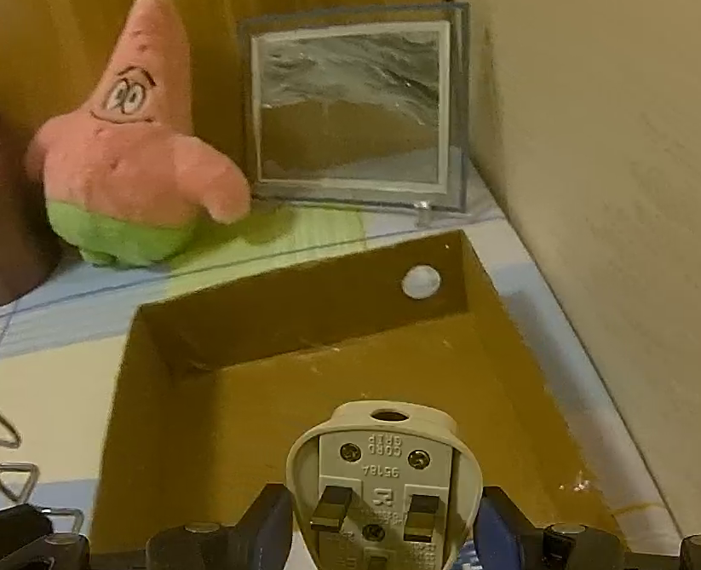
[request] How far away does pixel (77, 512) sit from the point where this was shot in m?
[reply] about 0.344 m
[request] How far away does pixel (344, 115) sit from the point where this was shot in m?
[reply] about 0.540 m
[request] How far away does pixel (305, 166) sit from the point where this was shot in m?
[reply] about 0.578 m
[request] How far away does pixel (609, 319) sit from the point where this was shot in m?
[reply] about 0.343 m
